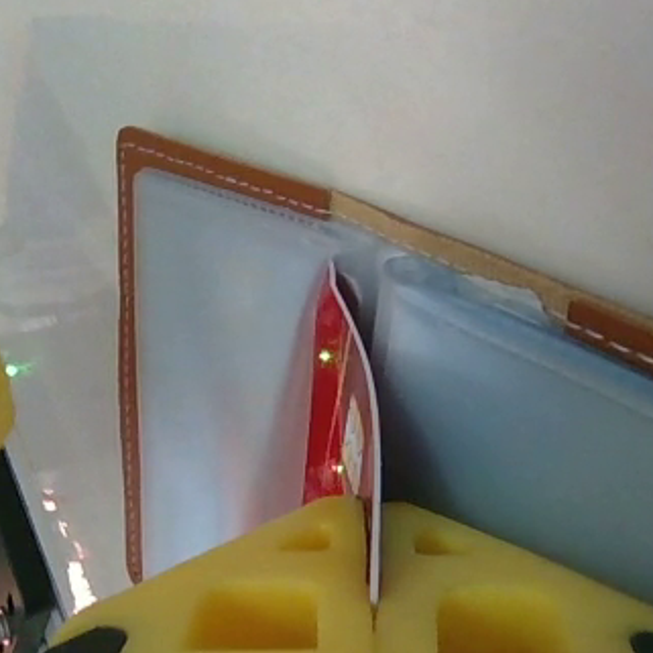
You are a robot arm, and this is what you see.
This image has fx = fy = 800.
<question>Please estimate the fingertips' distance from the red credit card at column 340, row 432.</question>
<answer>2.1 centimeters.</answer>
